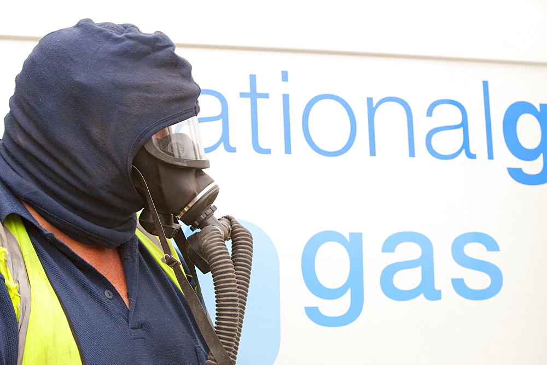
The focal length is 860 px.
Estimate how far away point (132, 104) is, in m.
1.220
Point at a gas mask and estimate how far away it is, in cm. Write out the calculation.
Position in the image: (174, 180)
Edge pixels: (171, 125), (175, 234)
Span in the image = sqrt((175 - 171)^2 + (234 - 125)^2) = 109 px
Real span ≈ 16.1 cm
Depth = focal length * real span / span in the image = 860 * 16.1 / 109 = 127.0 cm
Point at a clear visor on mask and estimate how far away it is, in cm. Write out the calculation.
Position in the image: (181, 140)
Edge pixels: (152, 137), (202, 143)
Span in the image = sqrt((202 - 152)^2 + (143 - 137)^2) = 50 px
Real span ≈ 7.4 cm
Depth = focal length * real span / span in the image = 860 * 7.4 / 50 = 127.3 cm
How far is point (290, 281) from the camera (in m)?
1.563
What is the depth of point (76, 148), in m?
1.214
